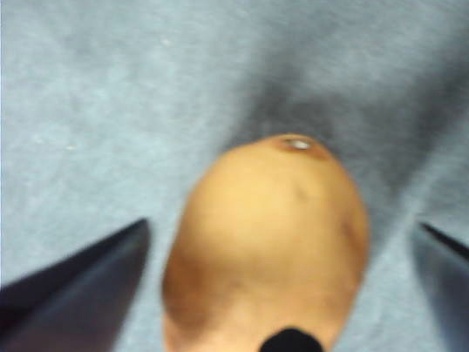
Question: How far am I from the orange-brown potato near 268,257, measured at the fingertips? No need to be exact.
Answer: 0.04 meters

